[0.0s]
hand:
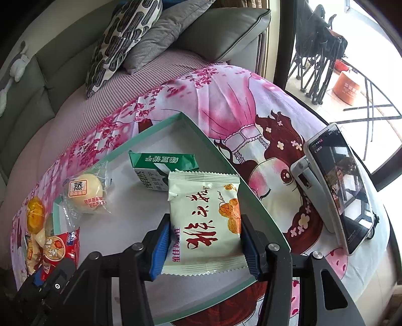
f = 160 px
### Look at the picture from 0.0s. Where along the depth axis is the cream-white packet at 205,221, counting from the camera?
It's roughly 9.9cm from the lens.

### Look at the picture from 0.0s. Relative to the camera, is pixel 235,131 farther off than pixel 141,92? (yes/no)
no

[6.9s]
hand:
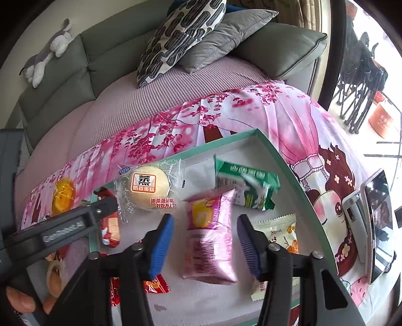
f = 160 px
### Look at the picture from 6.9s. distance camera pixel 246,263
Maybe 14.9cm.

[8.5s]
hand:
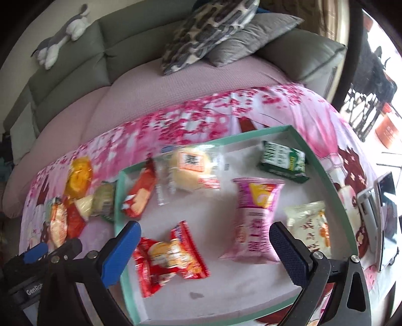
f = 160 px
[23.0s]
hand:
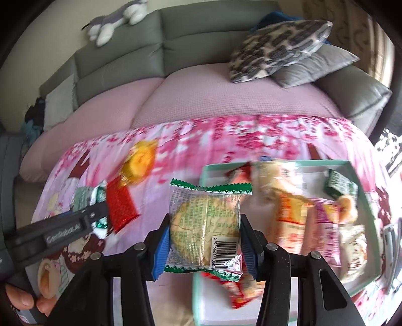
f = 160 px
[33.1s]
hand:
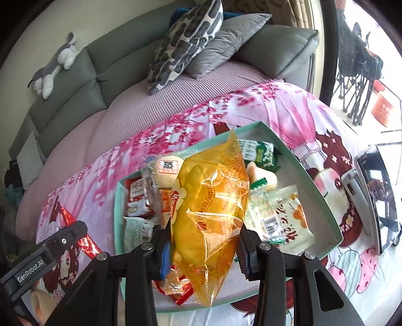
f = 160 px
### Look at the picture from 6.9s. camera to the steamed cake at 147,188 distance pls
The steamed cake at 147,188 sits about 17.4cm away.

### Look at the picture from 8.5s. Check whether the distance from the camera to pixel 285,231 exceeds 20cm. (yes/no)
no

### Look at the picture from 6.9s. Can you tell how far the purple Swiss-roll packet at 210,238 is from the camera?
13.4cm, roughly.

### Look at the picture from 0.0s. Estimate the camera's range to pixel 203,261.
Close to 8.9cm.

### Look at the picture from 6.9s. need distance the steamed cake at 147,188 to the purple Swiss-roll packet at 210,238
Estimated: 9.3cm.

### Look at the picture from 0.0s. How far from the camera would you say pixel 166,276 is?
Its depth is about 14.3cm.

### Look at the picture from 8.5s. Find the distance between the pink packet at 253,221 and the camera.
I'd say 14.2cm.

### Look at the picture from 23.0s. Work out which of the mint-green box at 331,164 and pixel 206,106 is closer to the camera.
The mint-green box at 331,164 is nearer the lens.

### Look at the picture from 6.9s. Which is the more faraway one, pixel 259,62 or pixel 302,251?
Farther: pixel 259,62

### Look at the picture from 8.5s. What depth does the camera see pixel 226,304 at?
I'd say 13.2cm.

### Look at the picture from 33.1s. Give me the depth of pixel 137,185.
Roughly 24.3cm.

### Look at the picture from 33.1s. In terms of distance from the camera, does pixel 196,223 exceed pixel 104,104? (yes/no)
no

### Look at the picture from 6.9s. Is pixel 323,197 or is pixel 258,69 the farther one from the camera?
My answer is pixel 258,69.

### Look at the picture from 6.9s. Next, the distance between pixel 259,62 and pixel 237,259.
They're about 51.7cm apart.

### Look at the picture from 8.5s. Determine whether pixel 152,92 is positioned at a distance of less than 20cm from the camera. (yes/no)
no

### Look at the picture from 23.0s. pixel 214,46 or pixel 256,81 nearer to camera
Pixel 256,81 is closest.

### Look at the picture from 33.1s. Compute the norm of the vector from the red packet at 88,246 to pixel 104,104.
Looks like 98.1cm.

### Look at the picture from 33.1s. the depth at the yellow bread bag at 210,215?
Close to 9.1cm.

